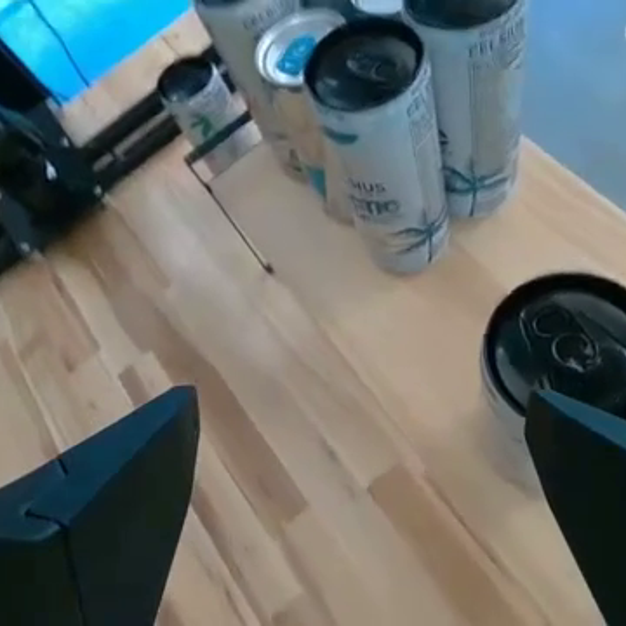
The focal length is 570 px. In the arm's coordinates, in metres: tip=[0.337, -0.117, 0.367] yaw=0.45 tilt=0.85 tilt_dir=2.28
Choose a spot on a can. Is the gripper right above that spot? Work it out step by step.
Can: pixel (470, 32)
Spot straight below the gripper: (474, 544)
Offset right in the image ≈ 0.033 m
Offset up in the image ≈ 0.183 m
Image right, in the arm's axes = (cos(yaw), sin(yaw)) = (cos(0.45), sin(0.45)) = (0.900, 0.435)
Image up, in the arm's axes = (-sin(yaw), cos(yaw)) = (-0.435, 0.900)
Move = offset right × image right + offset up × image up = 0.033 × (0.900, 0.435) + 0.183 × (-0.435, 0.900) = (-0.050, 0.179) m
Target = tip + move = (0.337, -0.117) + (-0.050, 0.179) = (0.287, 0.062) m
Distance to move = √((-0.050)² + 0.179²) = 0.186 m
Lined up (within 0.02 m)? 0.186 ≥ 0.02, so no
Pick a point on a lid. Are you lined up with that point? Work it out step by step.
Lid: pixel (574, 341)
Spot straight below the gripper: (474, 544)
Offset right in the image ≈ 0.050 m
Offset up in the image ≈ 0.038 m
Image right, in the arm's axes = (cos(yaw), sin(yaw)) = (cos(0.45), sin(0.45)) = (0.900, 0.435)
Image up, in the arm's axes = (-sin(yaw), cos(yaw)) = (-0.435, 0.900)
Move = offset right × image right + offset up × image up = 0.050 × (0.900, 0.435) + 0.038 × (-0.435, 0.900) = (0.028, 0.056) m
Target = tip + move = (0.337, -0.117) + (0.028, 0.056) = (0.365, -0.061) m
Distance to move = √(0.028² + 0.056²) = 0.063 m
Lined up (within 0.02 m)? 0.063 ≥ 0.02, so no
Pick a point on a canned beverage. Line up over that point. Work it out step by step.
Canned beverage: pixel (369, 75)
Spot straight below the gripper: (474, 544)
Offset right in the image ≈ -0.011 m
Offset up in the image ≈ 0.168 m
Image right, in the arm's axes = (cos(yaw), sin(yaw)) = (cos(0.45), sin(0.45)) = (0.900, 0.435)
Image up, in the arm's axes = (-sin(yaw), cos(yaw)) = (-0.435, 0.900)
Move = offset right × image right + offset up × image up = -0.011 × (0.900, 0.435) + 0.168 × (-0.435, 0.900) = (-0.083, 0.146) m
Target = tip + move = (0.337, -0.117) + (-0.083, 0.146) = (0.254, 0.029) m
Distance to move = √((-0.083)² + 0.146²) = 0.168 m
Lined up before the move (within 0.02 m)? 0.168 ≥ 0.02, so no
